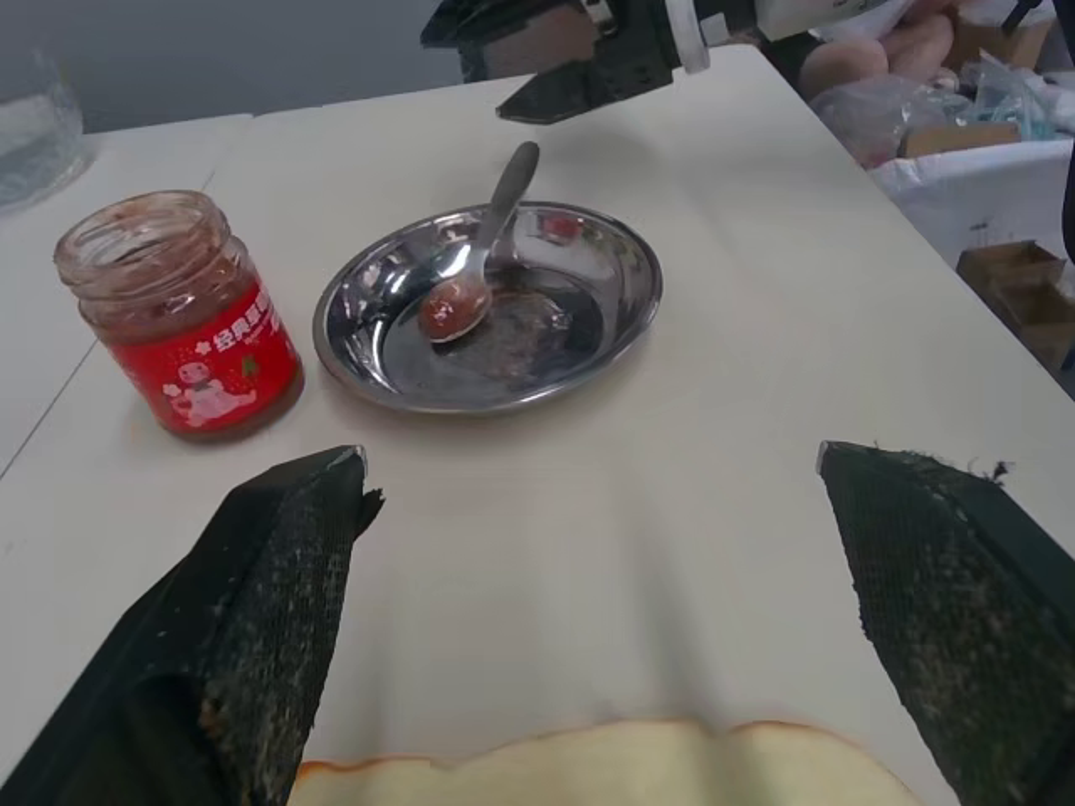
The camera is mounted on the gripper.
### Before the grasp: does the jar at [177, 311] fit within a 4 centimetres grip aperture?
Nope.

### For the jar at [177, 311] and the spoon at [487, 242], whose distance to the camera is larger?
The spoon.

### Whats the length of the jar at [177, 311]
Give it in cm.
9.0 centimetres.

